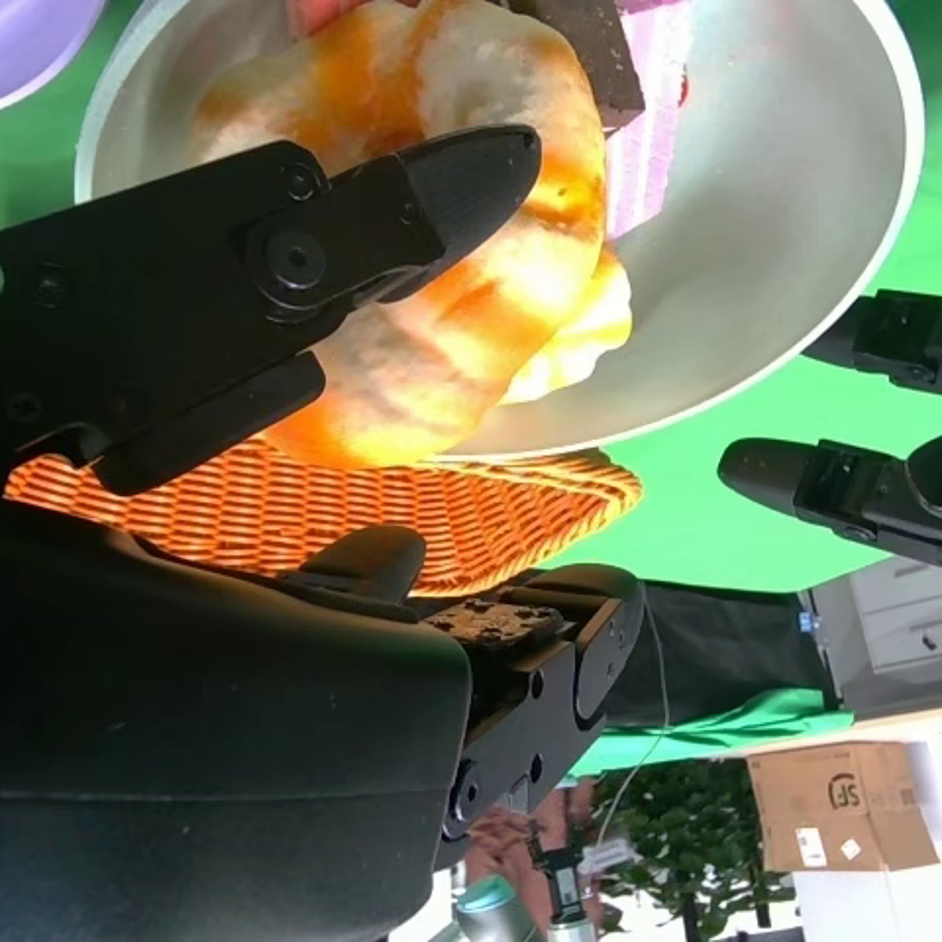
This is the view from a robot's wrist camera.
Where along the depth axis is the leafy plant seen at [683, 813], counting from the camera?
367.5 cm

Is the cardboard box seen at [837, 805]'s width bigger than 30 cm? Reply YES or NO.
YES

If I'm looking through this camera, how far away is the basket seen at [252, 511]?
40.9 cm

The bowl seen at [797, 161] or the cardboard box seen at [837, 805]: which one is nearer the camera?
the bowl

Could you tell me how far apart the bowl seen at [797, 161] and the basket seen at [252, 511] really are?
30.6 cm

